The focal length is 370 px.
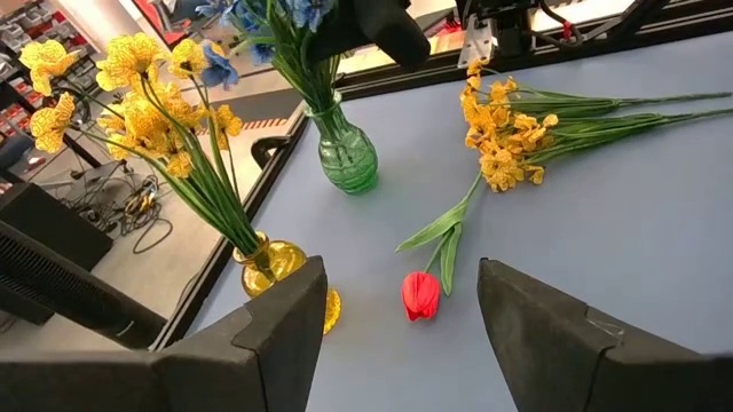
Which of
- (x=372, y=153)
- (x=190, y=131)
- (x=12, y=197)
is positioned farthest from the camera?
(x=12, y=197)

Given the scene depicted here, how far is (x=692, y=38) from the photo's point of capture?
466 mm

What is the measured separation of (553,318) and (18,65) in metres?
3.415

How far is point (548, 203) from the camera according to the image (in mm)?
385

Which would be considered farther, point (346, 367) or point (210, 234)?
point (210, 234)

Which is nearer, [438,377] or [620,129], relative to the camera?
[438,377]

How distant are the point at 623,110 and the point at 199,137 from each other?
451mm

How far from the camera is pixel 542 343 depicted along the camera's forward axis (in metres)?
0.073

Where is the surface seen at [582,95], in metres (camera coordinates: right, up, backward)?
(0.273, 0.146, -0.472)

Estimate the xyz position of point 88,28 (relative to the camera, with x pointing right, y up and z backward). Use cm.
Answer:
(-299.8, 193.9, -391.5)

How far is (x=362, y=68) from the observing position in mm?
745

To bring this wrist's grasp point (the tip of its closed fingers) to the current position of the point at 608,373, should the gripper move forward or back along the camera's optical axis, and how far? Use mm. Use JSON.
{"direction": "back", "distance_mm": 53}

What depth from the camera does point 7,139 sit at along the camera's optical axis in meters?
2.973

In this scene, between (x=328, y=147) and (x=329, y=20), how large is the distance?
16.4 centimetres

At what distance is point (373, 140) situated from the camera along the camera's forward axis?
579 millimetres

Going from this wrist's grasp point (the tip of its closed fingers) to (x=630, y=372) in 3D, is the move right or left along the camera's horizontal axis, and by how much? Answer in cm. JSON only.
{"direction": "right", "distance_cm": 2.7}

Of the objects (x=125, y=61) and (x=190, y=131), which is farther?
(x=190, y=131)

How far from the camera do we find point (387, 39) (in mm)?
264

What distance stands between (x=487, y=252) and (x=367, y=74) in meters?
0.469

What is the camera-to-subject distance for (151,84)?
22.1cm

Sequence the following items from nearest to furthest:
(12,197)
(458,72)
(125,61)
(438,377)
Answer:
(125,61) < (438,377) < (458,72) < (12,197)

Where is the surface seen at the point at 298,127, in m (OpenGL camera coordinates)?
(-0.130, 0.149, -0.674)

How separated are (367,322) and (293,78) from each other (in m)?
0.261

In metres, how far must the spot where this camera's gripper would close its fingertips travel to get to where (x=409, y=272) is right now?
0.289

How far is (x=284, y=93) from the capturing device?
2.975 meters

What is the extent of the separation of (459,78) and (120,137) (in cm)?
51.2

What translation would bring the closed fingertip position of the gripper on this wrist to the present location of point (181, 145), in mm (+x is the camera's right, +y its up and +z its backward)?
(-135, 61, -135)
